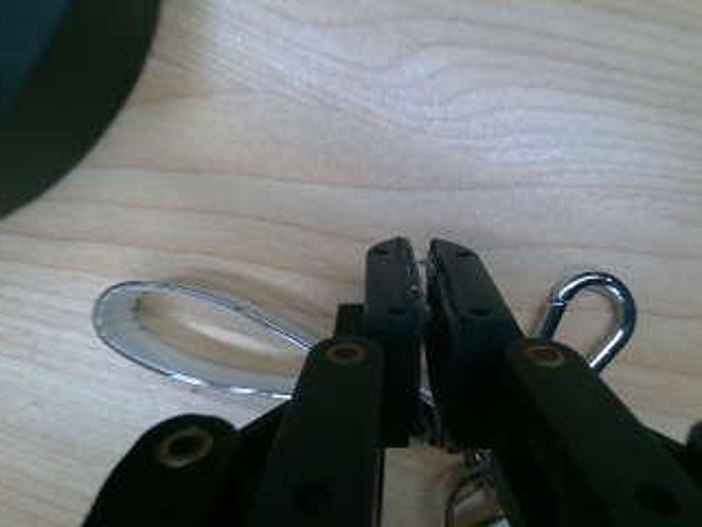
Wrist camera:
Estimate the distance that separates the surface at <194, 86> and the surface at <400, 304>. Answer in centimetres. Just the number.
8.7

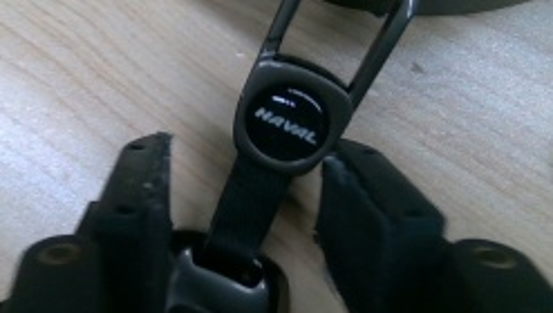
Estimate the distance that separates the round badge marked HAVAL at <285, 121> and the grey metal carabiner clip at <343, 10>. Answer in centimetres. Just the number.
4.0

